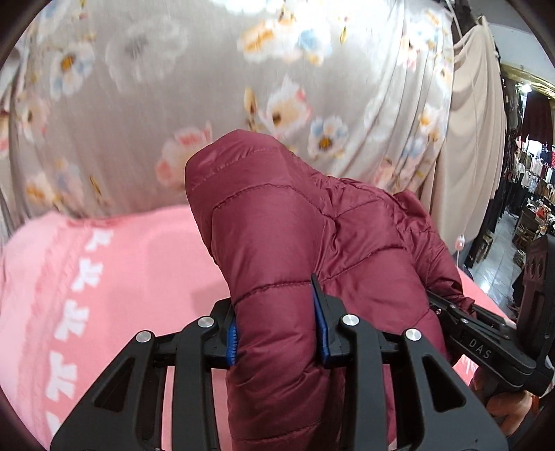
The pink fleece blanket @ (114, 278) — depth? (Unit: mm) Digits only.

407

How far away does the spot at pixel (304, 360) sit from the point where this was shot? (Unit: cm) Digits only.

7.5

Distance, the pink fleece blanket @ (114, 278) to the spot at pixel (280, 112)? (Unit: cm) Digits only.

64.3

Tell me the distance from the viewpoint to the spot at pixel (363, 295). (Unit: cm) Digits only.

11.7

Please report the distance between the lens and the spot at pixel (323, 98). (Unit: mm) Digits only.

581

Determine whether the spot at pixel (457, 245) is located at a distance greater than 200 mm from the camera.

Yes

